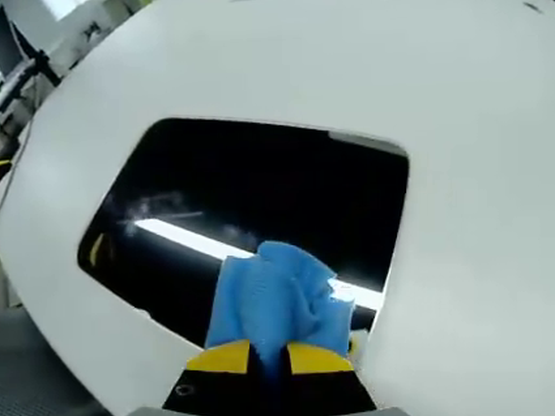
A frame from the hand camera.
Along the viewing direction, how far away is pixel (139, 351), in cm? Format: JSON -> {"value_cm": 14.5}
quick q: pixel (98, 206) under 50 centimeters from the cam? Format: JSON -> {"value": true}
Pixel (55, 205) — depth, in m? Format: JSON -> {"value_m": 0.242}
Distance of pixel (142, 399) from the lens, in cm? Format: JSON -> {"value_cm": 12.8}
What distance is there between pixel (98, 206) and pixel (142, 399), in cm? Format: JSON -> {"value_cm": 17.5}
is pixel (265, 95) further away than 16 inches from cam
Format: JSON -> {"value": false}
